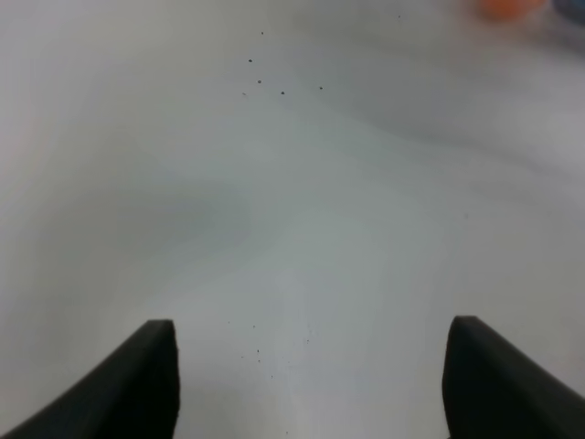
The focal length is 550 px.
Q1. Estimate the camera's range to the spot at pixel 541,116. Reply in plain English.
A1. 41.1 cm from the camera.

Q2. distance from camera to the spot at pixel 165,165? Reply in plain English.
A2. About 38.2 cm.

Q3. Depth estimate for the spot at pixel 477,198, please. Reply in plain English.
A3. It's about 37.5 cm away.

